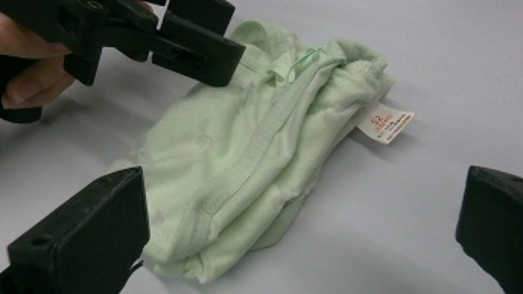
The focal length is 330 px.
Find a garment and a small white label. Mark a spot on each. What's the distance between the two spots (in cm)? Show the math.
Garment: at (254, 162), depth ≈ 14.6 cm
Small white label: at (385, 124), depth ≈ 16.3 cm
Difference in the image plane ≈ 6.6 cm
Depth difference = 16.3 - 14.6 = 1.7 cm
Distance = √(difference in the image plane² + depth difference²) = √(6.6² + 1.7²) = 6.8 cm
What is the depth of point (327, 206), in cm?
14.7
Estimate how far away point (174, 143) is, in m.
0.170
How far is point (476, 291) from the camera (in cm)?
11.7
